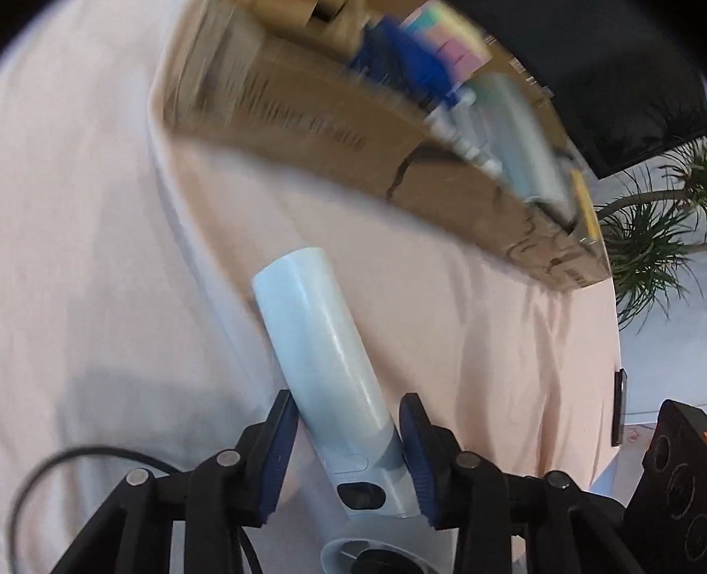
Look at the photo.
Input: How much further from the lens than the spot at column 357, row 494 is the point at column 181, row 279? Measure in mm.
Output: 27 millimeters
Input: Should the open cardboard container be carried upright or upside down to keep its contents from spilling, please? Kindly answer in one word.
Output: Upright.
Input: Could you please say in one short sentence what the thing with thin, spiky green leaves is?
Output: It is a plant.
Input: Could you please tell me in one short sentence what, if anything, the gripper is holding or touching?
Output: The gripper's jaws are around a smooth, pale white cylindrical object with a dark oval on it.
